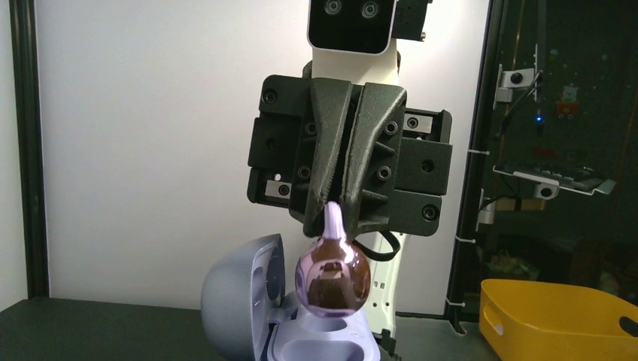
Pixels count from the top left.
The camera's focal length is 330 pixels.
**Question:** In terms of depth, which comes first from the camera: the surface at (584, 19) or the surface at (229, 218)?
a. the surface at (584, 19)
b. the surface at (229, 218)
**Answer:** b

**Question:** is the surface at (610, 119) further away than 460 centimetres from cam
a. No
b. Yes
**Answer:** a

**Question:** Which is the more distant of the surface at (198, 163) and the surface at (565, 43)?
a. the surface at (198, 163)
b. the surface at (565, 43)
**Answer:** b

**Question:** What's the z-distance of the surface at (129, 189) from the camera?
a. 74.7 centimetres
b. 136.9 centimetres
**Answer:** a

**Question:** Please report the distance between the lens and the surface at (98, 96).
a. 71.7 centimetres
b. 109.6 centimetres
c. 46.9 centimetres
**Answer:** a

